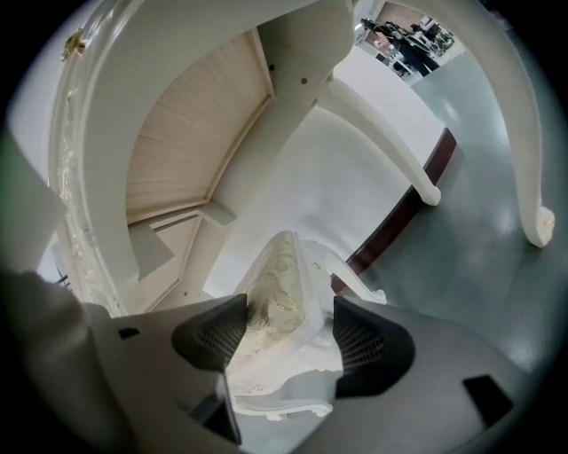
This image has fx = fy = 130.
Judging by eye, the spot at pixel 320,221 is 459 millimetres from the camera.
Between the spot at pixel 272,327 and the spot at pixel 226,256, the nearer to the camera turns out to be the spot at pixel 272,327.
The spot at pixel 295,208 is at a depth of 440 millimetres.
The camera sees the spot at pixel 231,337 at a depth of 69 millimetres.
